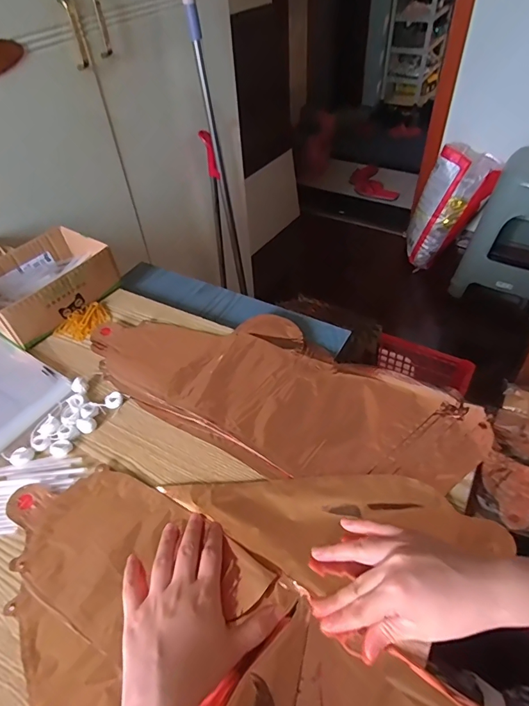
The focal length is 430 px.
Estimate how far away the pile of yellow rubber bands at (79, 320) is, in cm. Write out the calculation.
Opposite edges: (64, 337), (104, 304)
True size ≈ 7.5 cm
Size in pixels = √((104 − 64)² + (337 − 304)²) = 52 px
Distance = focal length × true size / size in pixels = 430 × 7.5 / 52 = 62.0 cm
